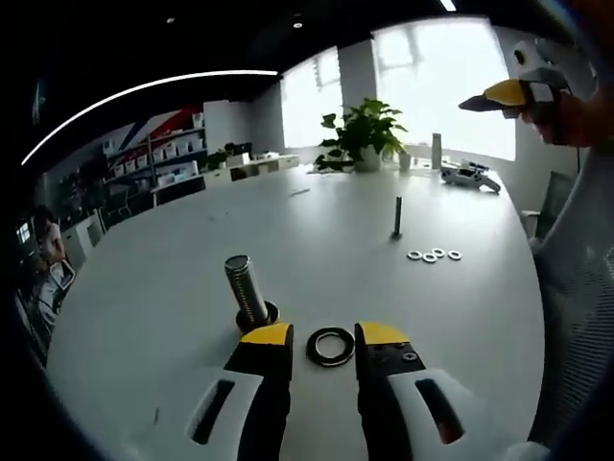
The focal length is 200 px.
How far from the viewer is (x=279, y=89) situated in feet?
11.404

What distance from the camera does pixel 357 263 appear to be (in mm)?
230

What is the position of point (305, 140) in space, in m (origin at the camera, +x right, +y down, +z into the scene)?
(-0.287, -1.744, 3.488)

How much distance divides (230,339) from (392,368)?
0.425ft

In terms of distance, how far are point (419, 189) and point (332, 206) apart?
0.299 meters

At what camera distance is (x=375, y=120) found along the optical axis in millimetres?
756

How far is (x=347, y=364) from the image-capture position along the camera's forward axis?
11.5cm

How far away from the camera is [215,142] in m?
4.343

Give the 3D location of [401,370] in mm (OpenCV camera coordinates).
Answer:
(32, 54, 63)

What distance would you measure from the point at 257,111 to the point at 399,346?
18.266ft

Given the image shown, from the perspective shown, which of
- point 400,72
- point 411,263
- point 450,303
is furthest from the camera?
point 400,72

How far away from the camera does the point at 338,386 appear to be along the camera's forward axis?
10.1 cm

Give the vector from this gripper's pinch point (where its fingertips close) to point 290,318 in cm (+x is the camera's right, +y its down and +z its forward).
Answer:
(-2.4, 2.1, 3.6)

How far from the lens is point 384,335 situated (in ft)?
0.294

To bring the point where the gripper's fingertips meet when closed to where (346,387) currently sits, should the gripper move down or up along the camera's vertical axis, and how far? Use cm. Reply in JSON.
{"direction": "down", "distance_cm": 4.5}

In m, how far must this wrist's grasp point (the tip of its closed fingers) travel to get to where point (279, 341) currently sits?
0.041

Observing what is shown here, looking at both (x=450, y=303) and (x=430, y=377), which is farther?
(x=450, y=303)

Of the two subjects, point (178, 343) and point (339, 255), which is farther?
point (339, 255)

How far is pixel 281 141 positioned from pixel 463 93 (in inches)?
141.79

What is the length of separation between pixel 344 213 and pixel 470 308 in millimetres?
289

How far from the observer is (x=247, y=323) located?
0.135m

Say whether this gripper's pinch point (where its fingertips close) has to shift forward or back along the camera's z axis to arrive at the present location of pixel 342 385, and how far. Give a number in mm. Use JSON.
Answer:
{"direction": "back", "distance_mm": 23}

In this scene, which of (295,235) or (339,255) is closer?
(339,255)

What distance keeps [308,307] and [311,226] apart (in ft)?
0.624

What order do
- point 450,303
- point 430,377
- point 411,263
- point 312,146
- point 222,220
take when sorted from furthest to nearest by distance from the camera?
1. point 312,146
2. point 222,220
3. point 411,263
4. point 450,303
5. point 430,377

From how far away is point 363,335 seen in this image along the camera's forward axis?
91 mm

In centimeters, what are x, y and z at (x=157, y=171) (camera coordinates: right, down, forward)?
(-407.0, -157.2, 365.3)
